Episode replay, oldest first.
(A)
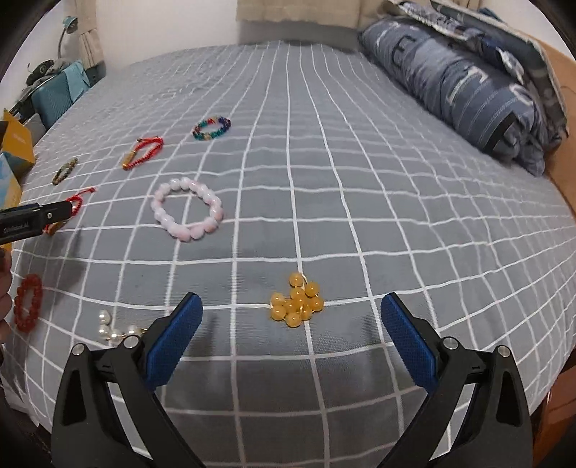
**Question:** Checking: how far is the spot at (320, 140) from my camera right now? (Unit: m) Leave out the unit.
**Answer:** 0.278

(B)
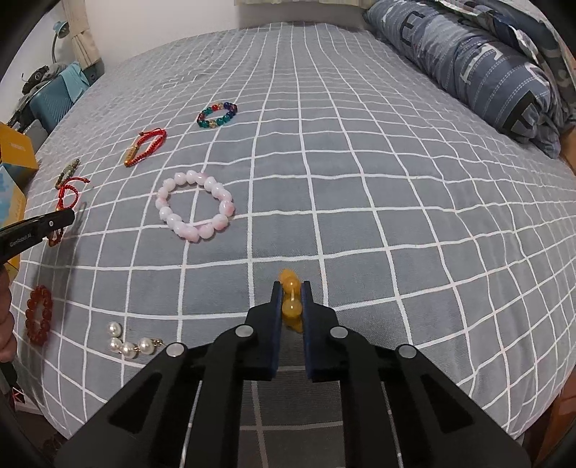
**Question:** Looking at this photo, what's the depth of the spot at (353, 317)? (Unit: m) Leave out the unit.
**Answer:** 0.128

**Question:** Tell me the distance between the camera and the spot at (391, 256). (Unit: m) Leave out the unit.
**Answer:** 0.149

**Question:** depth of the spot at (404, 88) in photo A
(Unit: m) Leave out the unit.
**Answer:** 0.613

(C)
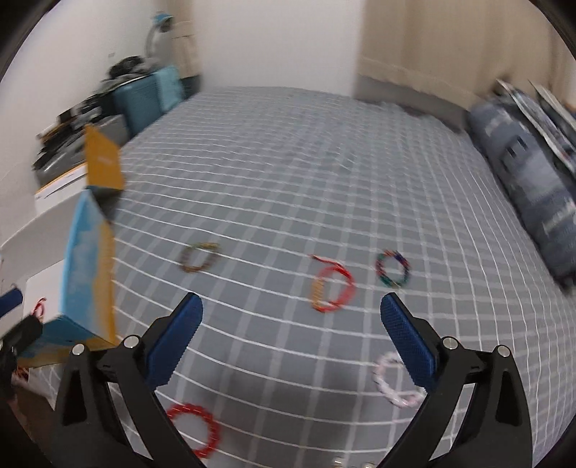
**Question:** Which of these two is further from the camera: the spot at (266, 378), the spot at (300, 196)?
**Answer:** spot at (300, 196)

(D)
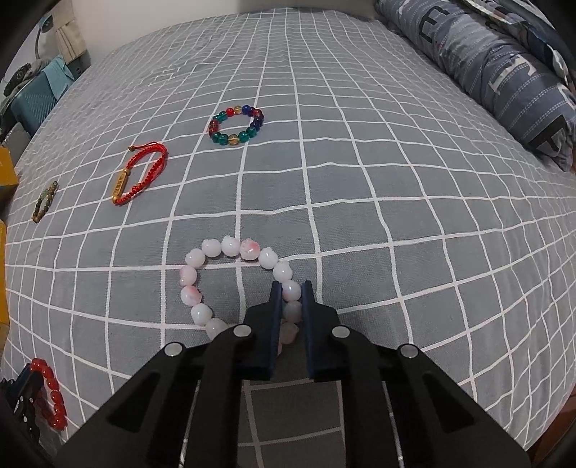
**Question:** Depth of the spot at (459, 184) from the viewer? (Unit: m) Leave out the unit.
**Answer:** 0.171

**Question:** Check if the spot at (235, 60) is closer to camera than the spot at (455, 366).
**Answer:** no

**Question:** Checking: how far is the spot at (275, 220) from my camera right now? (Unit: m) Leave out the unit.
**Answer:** 0.145

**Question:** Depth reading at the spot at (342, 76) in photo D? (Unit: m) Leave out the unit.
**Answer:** 0.300

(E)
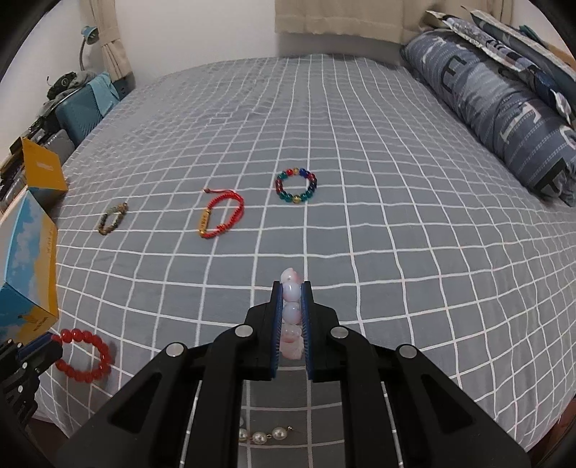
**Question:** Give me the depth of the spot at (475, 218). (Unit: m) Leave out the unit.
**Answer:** 0.252

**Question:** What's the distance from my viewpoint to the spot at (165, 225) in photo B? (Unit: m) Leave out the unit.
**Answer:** 0.161

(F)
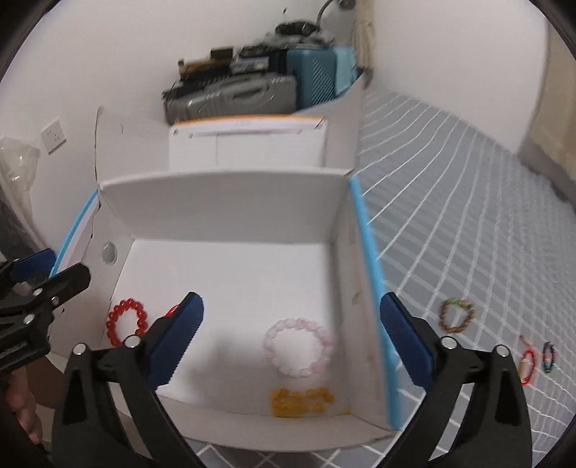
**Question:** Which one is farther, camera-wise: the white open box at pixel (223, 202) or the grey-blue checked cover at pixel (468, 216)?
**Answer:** grey-blue checked cover

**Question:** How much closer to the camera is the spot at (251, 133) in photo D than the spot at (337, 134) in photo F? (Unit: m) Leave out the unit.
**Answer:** 0.125

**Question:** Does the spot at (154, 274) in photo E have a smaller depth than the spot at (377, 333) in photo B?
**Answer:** no

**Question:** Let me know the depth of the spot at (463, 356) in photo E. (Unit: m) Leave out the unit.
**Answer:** 0.148

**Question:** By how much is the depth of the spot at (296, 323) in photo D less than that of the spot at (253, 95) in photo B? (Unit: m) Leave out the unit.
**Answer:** 0.194

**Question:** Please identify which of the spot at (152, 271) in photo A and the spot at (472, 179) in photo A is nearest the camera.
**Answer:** spot at (152, 271) in photo A

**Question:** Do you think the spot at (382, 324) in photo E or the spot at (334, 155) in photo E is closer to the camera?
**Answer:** spot at (382, 324) in photo E

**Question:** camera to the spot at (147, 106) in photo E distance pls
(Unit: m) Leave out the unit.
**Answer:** 0.638

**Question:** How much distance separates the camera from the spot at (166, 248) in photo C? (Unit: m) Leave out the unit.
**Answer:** 0.325

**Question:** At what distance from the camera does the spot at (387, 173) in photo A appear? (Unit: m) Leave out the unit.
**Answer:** 0.242

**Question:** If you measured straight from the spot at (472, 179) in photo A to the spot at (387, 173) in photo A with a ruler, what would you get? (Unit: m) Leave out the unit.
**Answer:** 0.172

